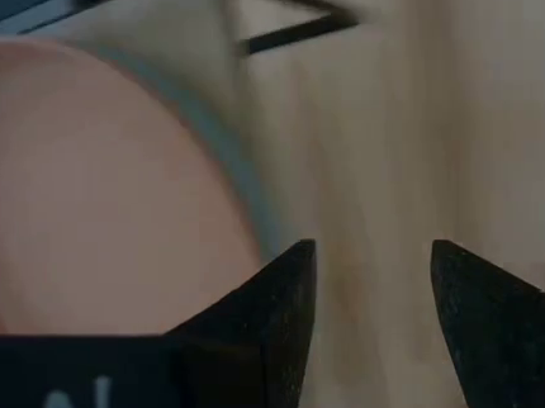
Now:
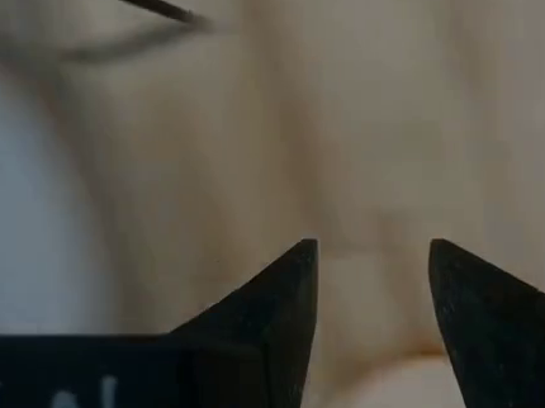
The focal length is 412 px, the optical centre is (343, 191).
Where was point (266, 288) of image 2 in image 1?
on the gripper
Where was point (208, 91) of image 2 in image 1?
[345, 88]
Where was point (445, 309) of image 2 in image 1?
on the gripper
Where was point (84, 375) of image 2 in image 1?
on the gripper
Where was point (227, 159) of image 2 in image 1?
[357, 167]
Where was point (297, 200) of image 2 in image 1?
[432, 226]
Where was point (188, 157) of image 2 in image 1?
[313, 159]
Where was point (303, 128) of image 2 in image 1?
[453, 145]
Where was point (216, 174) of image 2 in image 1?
[342, 181]
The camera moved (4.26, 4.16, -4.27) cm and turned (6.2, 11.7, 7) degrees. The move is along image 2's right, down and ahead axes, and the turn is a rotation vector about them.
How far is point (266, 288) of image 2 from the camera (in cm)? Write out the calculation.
Same point in image 1: it moves with the camera, so can't triangulate
Depth by eye ≈ 7.7 cm
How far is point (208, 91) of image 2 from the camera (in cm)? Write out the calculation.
Same point in image 1: (345, 88)
Lens distortion: small
Corrected for the turn = (345, 88) rotated by (-6.2, -11.7, -7) degrees = (251, 138)
Shift in y = 138 − 91 = 47 px
Pixels from centre = 138 − 191 = -53 px
Depth = (focal length × move down − pixels from centre × move ahead) ÷ shift = (412 × 4.16 − (-53) × (-4.27)) ÷ 47 = (1713.92 − 226.31) ÷ 47 = 1487.61 ÷ 47 = 31.7 cm
